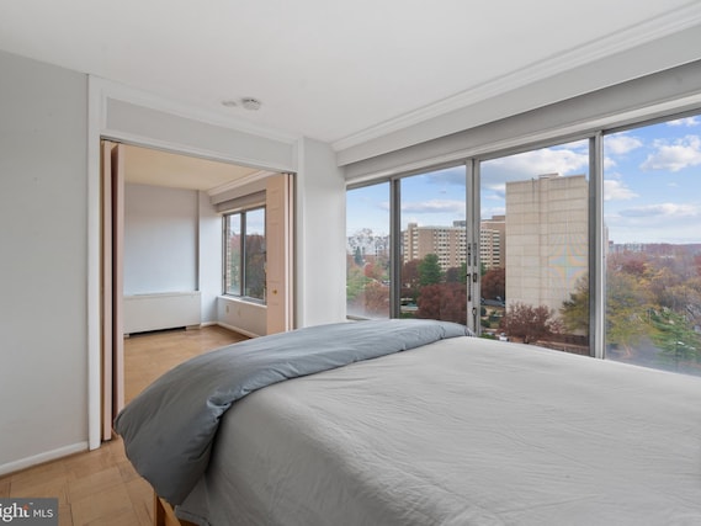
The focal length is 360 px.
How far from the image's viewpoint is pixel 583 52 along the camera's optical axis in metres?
2.09

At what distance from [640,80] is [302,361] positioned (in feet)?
8.05

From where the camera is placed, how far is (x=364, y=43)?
83.9 inches

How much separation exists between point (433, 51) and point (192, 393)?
2232mm

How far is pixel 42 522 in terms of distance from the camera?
5.93ft

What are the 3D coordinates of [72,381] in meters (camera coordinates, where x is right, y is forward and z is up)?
(-1.84, 2.49, -0.78)

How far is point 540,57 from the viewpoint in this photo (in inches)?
86.4

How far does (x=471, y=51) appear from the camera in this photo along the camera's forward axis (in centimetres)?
216

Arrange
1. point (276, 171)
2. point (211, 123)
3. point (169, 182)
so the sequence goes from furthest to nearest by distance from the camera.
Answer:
point (169, 182) → point (276, 171) → point (211, 123)

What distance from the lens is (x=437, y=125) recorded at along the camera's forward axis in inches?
120

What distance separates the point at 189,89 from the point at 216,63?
50cm

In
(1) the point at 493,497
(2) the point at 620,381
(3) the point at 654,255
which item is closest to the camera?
(1) the point at 493,497

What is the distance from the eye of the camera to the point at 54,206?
2424 millimetres

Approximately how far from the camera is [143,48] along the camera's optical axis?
2226 millimetres

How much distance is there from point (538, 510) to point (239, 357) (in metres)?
1.21

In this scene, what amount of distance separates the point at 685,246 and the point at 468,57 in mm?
1741

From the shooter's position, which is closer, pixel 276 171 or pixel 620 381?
pixel 620 381

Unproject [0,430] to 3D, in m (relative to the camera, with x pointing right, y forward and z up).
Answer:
(-2.07, 2.25, -0.99)

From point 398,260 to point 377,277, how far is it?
341 mm

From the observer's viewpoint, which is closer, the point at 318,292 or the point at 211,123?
the point at 211,123

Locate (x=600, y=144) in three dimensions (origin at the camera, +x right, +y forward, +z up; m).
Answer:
(1.69, 2.37, 0.80)

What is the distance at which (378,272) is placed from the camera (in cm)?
399

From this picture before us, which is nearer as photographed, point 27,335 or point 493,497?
point 493,497
